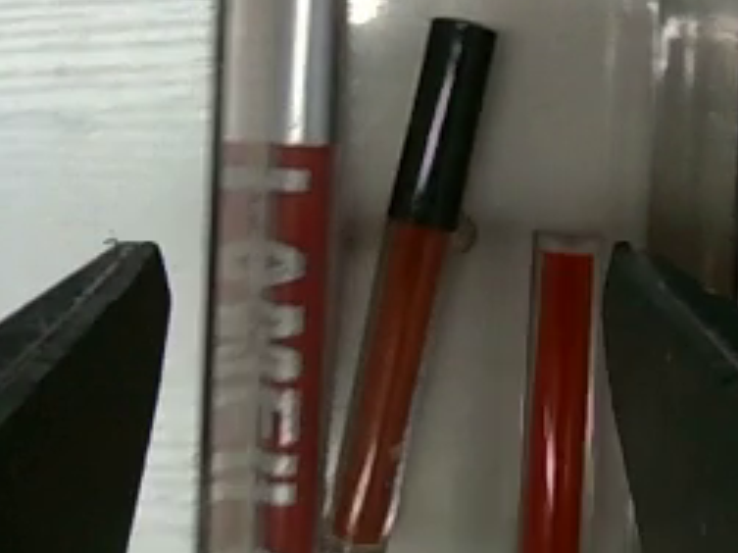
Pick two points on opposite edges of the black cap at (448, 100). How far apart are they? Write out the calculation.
Physical span ≈ 3.8 cm
Edges: (421, 222), (467, 21)
Span in pixels = √((467 - 421)² + (222 - 21)²) = 206 px
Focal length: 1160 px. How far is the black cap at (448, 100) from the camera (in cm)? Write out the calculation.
Distance = focal length × physical span / span in pixels = 1160 × 3.8 / 206 = 21.4 cm
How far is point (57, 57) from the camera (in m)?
0.228
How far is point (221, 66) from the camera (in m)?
0.227
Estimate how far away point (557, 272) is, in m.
0.220
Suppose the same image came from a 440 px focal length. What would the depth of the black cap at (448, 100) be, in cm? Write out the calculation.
Distance = focal length × physical span / span in pixels = 440 × 3.8 / 206 = 8.1 cm
